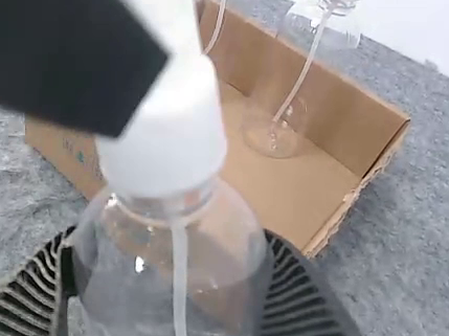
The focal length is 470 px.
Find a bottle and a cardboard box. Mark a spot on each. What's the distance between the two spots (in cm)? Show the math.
Bottle: at (318, 25), depth ≈ 24.9 cm
Cardboard box: at (301, 196), depth ≈ 28.3 cm
Gap in the image plane ≈ 9.4 cm
Depth gap = 28.3 - 24.9 = 3.4 cm
Distance = √(gap in the image plane² + depth gap²) = √(9.4² + 3.4²) = 10.0 cm
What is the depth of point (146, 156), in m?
0.083
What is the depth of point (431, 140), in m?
0.353
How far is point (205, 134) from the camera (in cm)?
8.5
